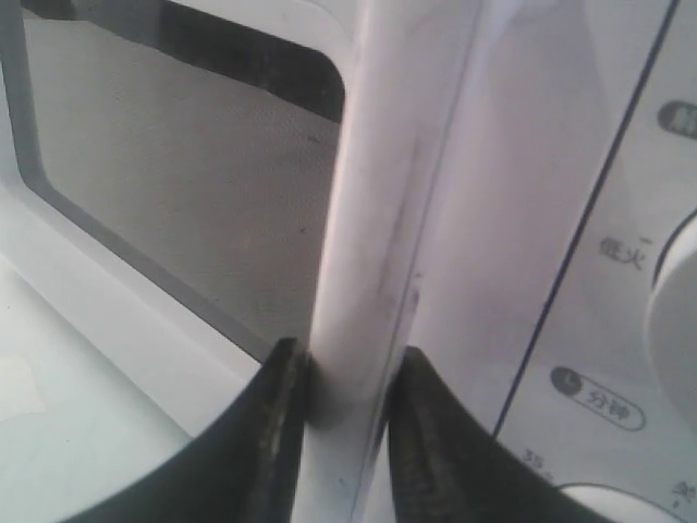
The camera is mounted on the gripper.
The camera sees point (265, 465) at a depth of 71 mm.
Looking through the camera, point (493, 494) is about 62 mm away.
Along the camera's viewing axis, point (304, 402) is 88 mm out.
The depth of point (297, 393) is 90 mm.
Point (278, 417) and point (489, 486) sit about 32 mm from each other.
The distance from the camera to point (489, 486) is 63 mm.
From point (297, 393) to point (304, 402) it is 2 mm.
